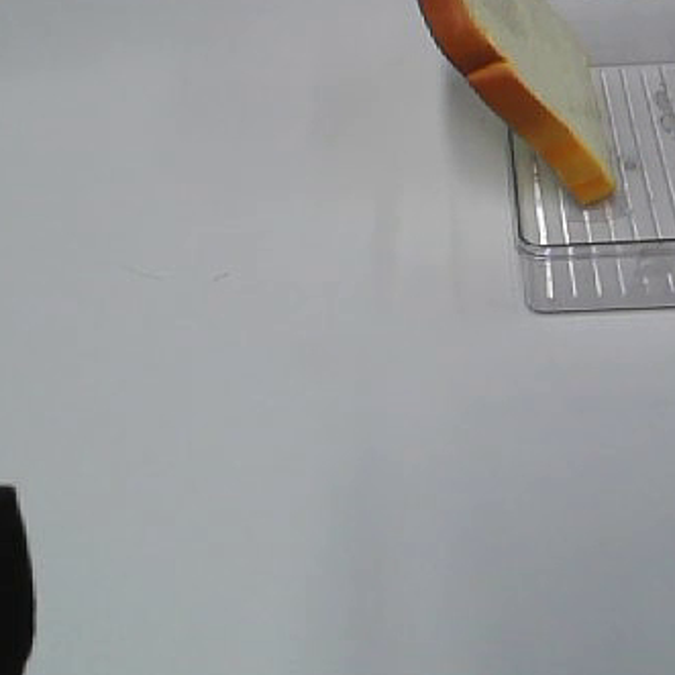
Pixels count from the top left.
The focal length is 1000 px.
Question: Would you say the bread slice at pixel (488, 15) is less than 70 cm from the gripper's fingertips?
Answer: yes

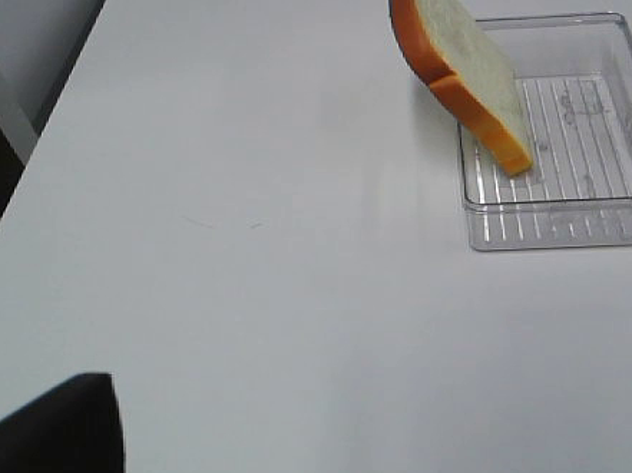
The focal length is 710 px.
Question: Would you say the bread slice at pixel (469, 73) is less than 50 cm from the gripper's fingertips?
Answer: yes

